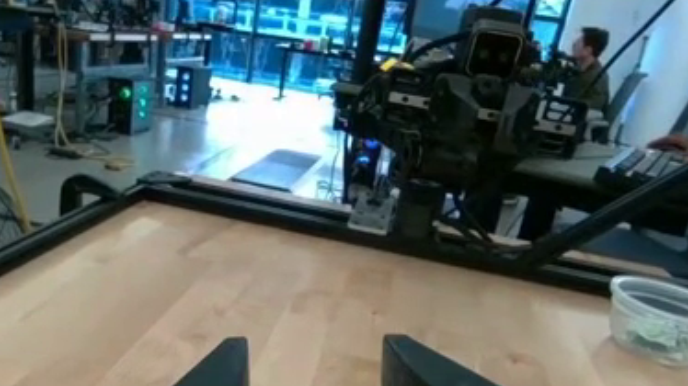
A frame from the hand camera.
3D distance between the point at x=473, y=227 and the point at x=21, y=107: 471.2 cm
camera range to the point at x=313, y=94: 496.1 cm
estimated 3D distance, the point at x=630, y=171 to the point at x=532, y=83: 54.0 cm
depth to the point at x=234, y=374: 8.4 cm
